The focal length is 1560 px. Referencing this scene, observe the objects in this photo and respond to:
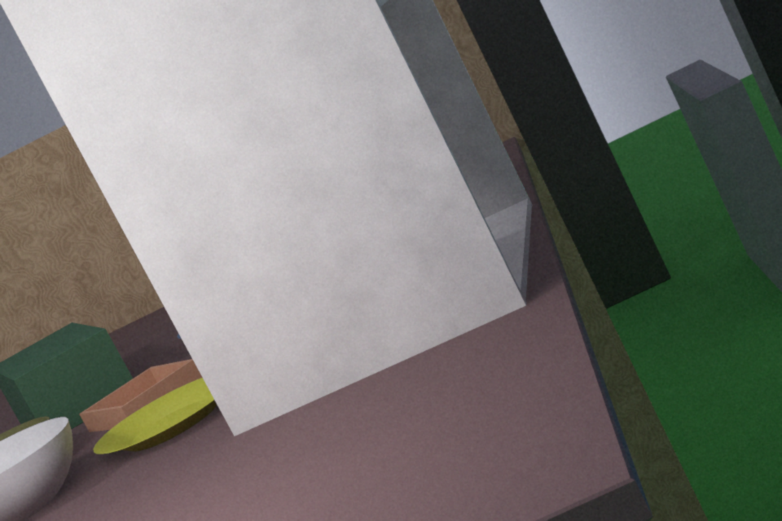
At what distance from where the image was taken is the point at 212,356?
1.488 metres

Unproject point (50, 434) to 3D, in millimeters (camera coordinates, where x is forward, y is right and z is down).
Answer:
(1685, -368, 188)

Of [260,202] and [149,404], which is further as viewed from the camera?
[149,404]

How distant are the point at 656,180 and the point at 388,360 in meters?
3.859

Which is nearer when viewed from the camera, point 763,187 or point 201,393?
point 201,393

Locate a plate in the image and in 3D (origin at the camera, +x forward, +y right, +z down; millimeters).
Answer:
[160, 419], at (1717, -254, 175)

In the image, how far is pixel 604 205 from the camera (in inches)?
157.57

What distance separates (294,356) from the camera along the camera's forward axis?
58.25 inches

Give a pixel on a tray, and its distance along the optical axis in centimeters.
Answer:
(113,416), 179.3 centimeters

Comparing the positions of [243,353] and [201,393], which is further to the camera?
[201,393]

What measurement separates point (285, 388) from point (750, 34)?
9.011 feet

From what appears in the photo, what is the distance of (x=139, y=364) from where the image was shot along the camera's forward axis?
2.134m

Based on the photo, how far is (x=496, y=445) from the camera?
1.116 m

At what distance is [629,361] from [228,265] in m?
1.203

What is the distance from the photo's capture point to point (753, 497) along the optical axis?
8.542 feet

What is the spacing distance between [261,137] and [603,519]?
0.606 metres

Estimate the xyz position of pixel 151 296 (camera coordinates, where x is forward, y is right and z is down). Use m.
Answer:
(2.529, -0.389, 0.059)

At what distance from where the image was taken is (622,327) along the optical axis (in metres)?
3.843

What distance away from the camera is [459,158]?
6.102 feet
